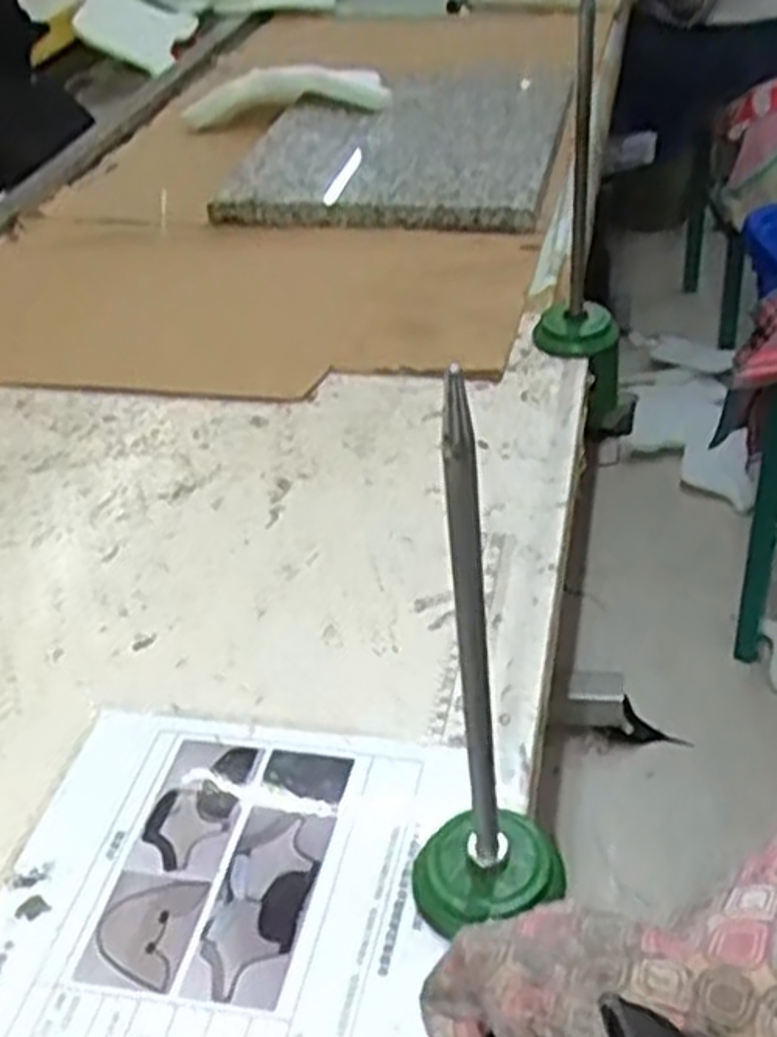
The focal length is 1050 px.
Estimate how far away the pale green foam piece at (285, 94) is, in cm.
114.3
